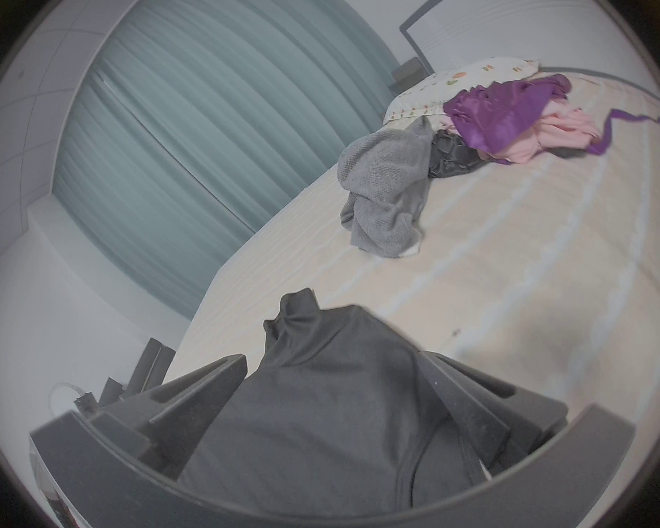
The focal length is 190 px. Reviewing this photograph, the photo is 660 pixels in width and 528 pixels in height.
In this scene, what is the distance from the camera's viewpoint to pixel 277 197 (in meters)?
1.374

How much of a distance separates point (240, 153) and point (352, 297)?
1.400 m

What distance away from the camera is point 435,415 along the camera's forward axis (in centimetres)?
10.1

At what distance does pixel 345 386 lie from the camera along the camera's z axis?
6.23 inches

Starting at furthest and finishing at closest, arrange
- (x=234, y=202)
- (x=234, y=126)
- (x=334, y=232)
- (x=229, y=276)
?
(x=234, y=202), (x=234, y=126), (x=229, y=276), (x=334, y=232)

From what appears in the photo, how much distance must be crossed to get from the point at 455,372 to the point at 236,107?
1.583 meters

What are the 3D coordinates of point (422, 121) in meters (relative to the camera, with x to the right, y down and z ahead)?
(0.181, -0.278, 0.292)

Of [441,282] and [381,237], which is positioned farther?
[381,237]

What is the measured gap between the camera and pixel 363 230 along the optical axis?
26.4cm

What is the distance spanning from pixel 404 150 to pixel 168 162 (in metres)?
1.703

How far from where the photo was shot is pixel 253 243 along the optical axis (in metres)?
0.999

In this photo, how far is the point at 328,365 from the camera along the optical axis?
0.187 metres

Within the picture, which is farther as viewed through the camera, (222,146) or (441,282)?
(222,146)

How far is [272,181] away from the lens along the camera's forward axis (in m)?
1.296

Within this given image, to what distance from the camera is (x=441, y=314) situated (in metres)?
0.156

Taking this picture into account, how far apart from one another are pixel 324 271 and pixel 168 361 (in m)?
2.405

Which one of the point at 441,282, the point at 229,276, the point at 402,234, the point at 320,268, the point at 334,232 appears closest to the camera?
the point at 441,282

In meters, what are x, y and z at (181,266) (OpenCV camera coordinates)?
(-1.515, 0.022, 1.605)

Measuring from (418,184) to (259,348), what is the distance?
0.381 metres

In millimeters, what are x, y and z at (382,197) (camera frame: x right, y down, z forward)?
(67, -84, 229)

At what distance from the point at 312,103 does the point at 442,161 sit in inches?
47.65

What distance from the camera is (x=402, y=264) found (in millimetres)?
225

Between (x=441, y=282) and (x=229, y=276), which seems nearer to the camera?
(x=441, y=282)
